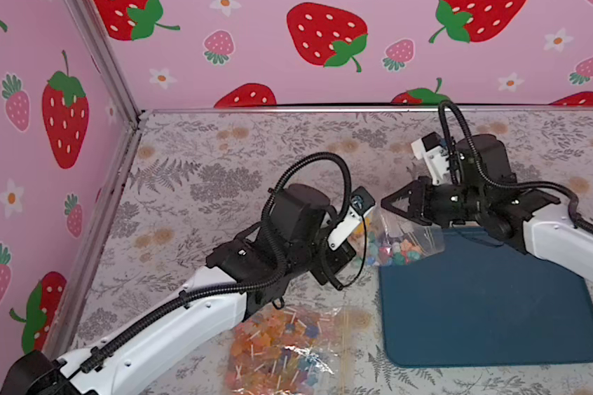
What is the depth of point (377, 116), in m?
1.240
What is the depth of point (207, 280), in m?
0.550
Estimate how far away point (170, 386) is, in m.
0.846
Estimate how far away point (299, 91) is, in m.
1.257
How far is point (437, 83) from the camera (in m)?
1.248
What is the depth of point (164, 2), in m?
1.050
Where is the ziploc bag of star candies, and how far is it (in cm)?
(381, 241), 93.4 cm
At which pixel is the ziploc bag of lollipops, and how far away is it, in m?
(284, 355), 0.860 m
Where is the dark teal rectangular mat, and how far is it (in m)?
(482, 299), 0.937 m
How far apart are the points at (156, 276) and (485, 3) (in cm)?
85.5
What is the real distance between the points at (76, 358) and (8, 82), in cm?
58.3
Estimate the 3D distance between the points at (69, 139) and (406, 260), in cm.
69.8
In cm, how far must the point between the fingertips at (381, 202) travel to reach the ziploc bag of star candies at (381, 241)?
11.0
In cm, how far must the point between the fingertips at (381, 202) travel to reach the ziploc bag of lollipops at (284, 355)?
30.5
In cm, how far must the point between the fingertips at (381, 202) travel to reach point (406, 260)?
12.5
